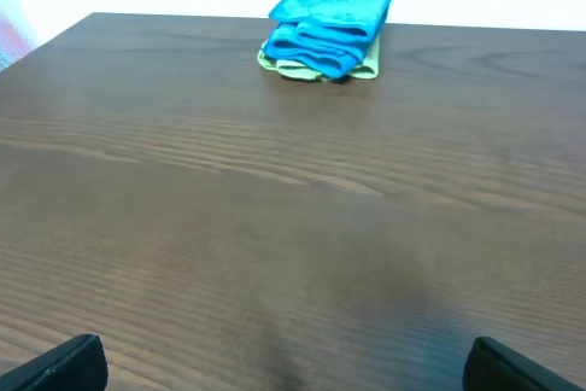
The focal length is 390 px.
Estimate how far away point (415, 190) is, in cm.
31.4
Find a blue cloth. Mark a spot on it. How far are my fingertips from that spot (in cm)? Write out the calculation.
Where the fingertips would meet: pixel (277, 356), depth ≈ 9.5 cm
Blue cloth: pixel (322, 36), depth ≈ 41.6 cm
Ahead = object depth - fingertip depth = 41.6 - 9.5 = 32.1 cm
Right of the fingertips ≈ 4.5 cm
Down from the fingertips ≈ -22.7 cm
Straight-line distance = √(ahead² + right² + down²) = √(32.1² + 4.5² + (-22.7)²) = 39.6 cm
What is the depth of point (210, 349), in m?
0.233
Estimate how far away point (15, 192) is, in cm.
34.6
